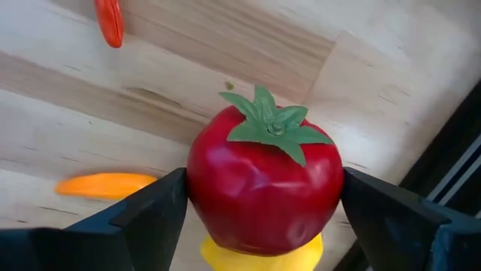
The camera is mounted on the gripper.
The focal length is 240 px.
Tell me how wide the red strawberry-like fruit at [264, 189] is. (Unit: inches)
2.4 inches

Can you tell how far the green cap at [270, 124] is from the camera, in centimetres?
9.5 centimetres

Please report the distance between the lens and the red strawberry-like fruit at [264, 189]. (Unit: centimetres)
8.5 centimetres

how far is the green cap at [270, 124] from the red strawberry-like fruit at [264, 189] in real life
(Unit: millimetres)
25 millimetres

